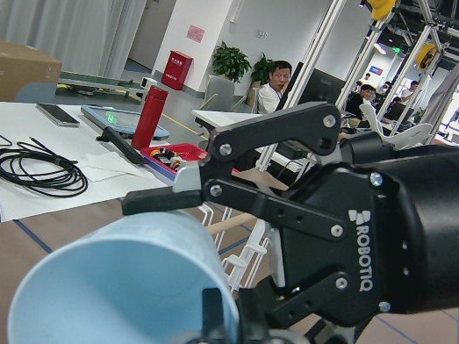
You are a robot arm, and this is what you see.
The distance from the fingertips to the IKEA cup at (120, 288) is 0.07 m.
